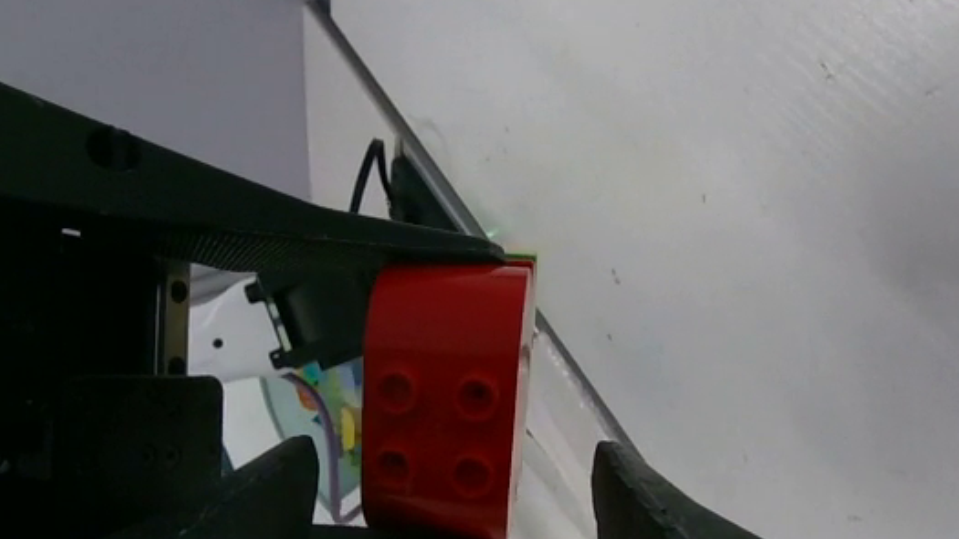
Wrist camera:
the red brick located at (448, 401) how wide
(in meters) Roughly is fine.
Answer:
I'd say 0.03 meters.
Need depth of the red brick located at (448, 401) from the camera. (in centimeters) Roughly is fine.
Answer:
The depth is 14 centimeters.
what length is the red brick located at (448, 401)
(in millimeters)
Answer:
That's around 56 millimeters.
